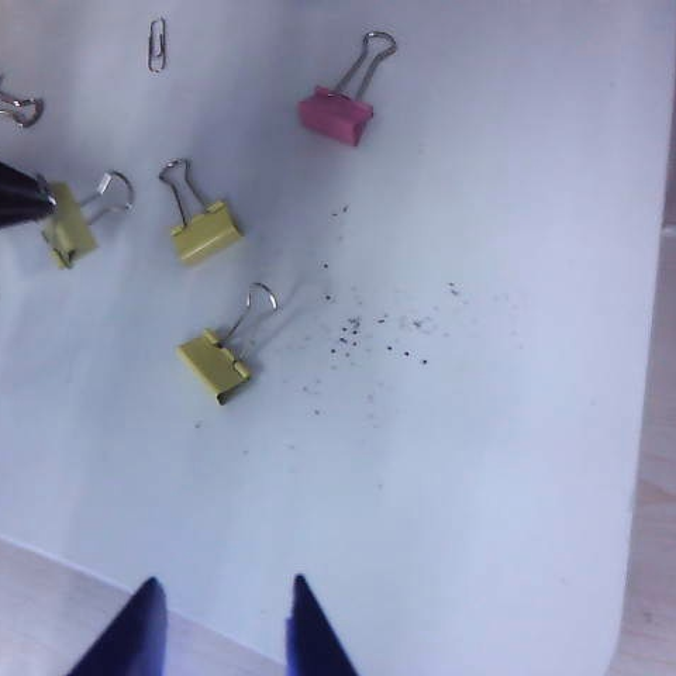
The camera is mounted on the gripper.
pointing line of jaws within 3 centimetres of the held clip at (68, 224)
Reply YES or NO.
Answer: NO.
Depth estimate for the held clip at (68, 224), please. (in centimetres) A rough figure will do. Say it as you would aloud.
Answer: Twenty-two centimetres.
